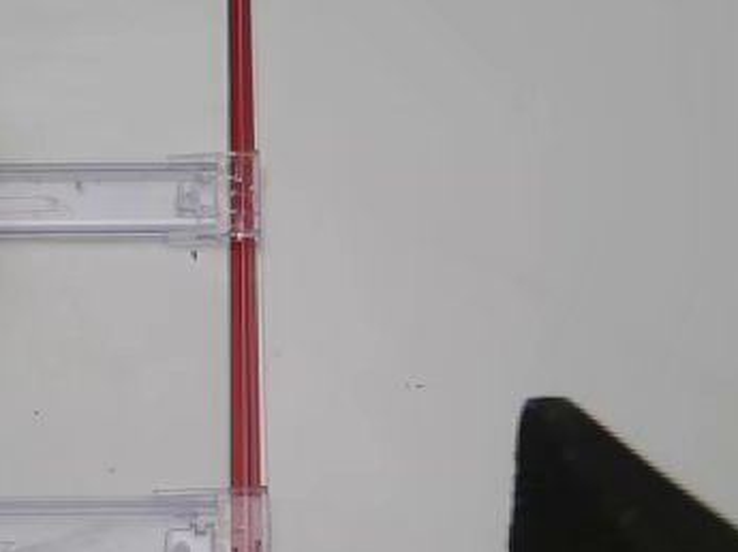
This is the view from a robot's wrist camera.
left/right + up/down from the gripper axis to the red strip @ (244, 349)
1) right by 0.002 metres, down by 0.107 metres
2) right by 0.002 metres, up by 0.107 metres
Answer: 1) right by 0.002 metres, down by 0.107 metres
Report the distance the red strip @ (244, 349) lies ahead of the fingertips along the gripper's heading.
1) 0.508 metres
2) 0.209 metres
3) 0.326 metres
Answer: 2) 0.209 metres
